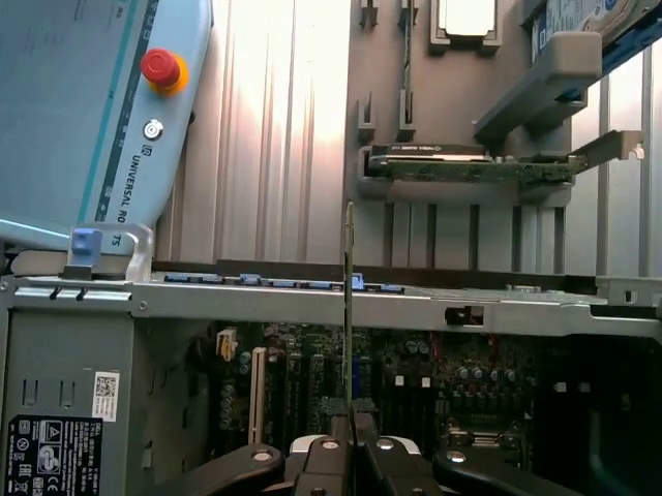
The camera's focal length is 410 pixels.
Q1. Point column 531, row 332 vs point column 561, row 210: is the first one farther from the camera?
A1. no

Q2. Estimate how far point column 363, row 64 lies from point column 252, row 327 in the physical scene.
A2. 262 mm

Q3. camera to point column 291, row 382 distance pls
A3. 355 mm

Q4. Compute the depth of point column 290, row 378 in camera coordinates.
A4. 356 mm

Q5. How far apart are point column 561, row 210 and point column 291, row 382 in real space, point to point?
A5. 297 mm

Q6. Depth to point column 345, row 193, please.
A6. 378 mm

